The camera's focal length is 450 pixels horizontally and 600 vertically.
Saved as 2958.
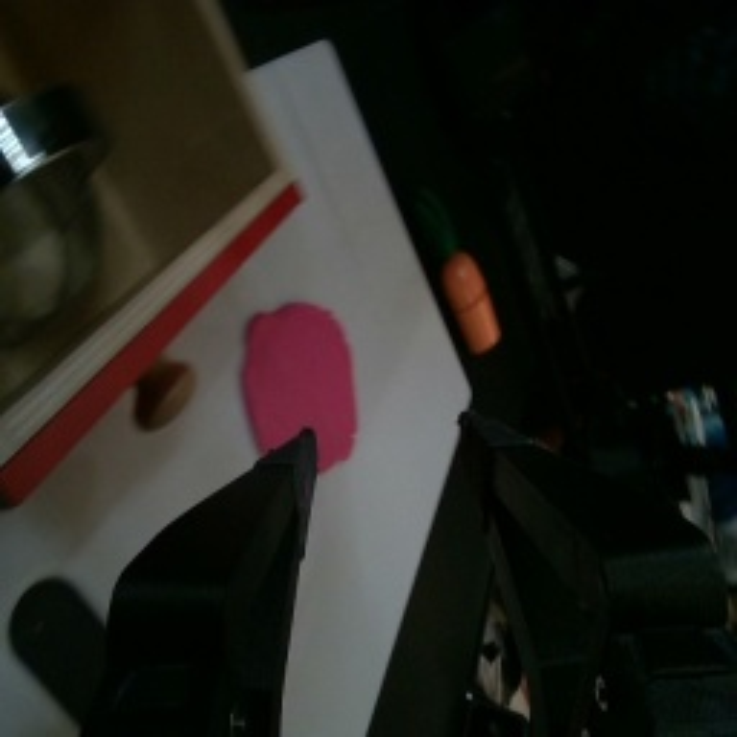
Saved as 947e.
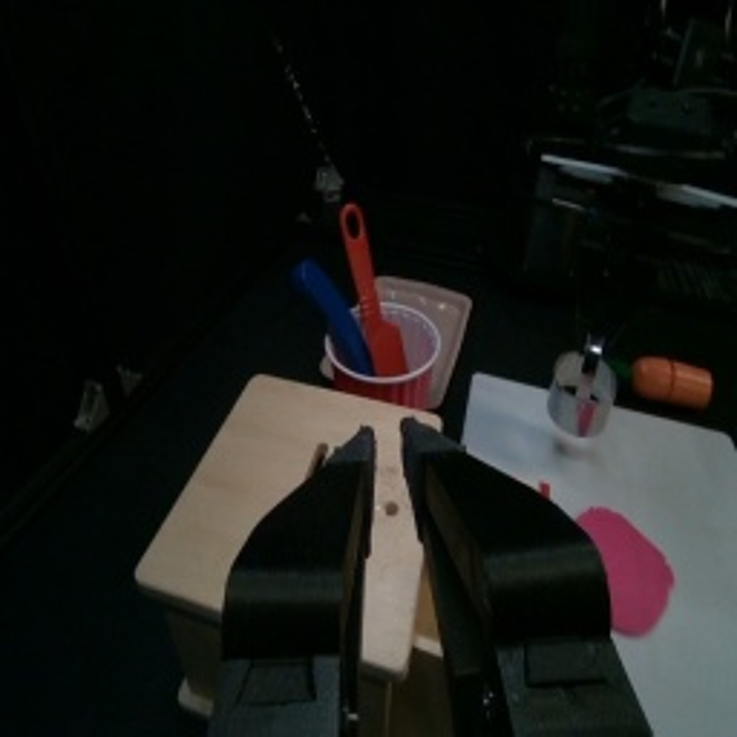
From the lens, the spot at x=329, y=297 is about 35.0 centimetres away.
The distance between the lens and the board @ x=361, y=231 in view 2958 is 33.8 centimetres.
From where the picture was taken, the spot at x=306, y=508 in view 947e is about 9.2 centimetres away.
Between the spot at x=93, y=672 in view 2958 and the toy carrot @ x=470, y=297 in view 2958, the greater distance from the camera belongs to the toy carrot @ x=470, y=297 in view 2958.
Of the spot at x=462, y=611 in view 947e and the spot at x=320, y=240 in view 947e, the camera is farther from the spot at x=320, y=240 in view 947e.
